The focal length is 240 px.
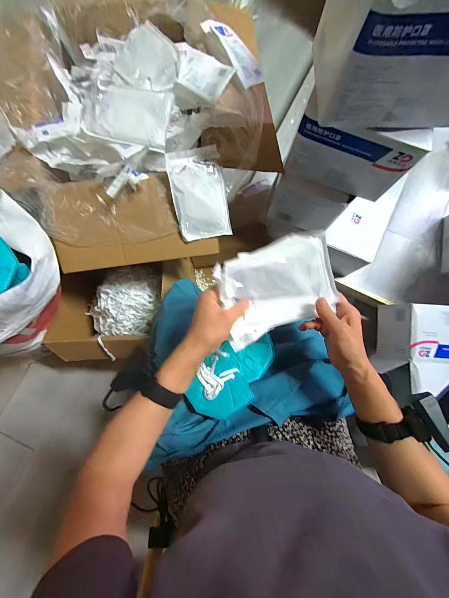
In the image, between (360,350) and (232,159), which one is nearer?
(360,350)

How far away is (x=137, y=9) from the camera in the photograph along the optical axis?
65.2cm

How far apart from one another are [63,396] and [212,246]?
978mm

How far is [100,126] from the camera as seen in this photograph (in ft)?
1.683

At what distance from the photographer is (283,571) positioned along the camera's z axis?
0.179m

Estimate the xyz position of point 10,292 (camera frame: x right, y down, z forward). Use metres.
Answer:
(-0.399, -0.013, 0.455)

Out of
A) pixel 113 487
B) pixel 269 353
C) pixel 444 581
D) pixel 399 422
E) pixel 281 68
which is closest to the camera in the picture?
pixel 444 581

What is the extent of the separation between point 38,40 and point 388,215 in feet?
3.506

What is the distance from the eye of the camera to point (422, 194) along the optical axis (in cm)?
97.3

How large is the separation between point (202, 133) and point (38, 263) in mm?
467

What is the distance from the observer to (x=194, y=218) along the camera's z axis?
0.575 m

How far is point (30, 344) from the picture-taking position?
66.0 centimetres

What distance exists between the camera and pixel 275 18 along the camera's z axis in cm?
127.6

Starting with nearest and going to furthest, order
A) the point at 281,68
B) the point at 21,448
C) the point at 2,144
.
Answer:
the point at 2,144 → the point at 21,448 → the point at 281,68

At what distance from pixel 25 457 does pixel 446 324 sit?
1.588 m

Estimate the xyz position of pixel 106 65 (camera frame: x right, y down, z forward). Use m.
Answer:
(-0.282, -0.561, 0.584)

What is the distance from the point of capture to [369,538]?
0.199m

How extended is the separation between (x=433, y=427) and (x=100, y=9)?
119.7 centimetres

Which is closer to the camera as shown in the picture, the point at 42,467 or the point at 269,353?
the point at 269,353

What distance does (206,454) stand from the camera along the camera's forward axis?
0.441 m

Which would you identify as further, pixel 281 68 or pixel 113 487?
pixel 281 68

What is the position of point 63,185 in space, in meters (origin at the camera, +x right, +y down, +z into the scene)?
(-0.363, -0.255, 0.548)

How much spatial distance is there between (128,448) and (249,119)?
73.7 cm
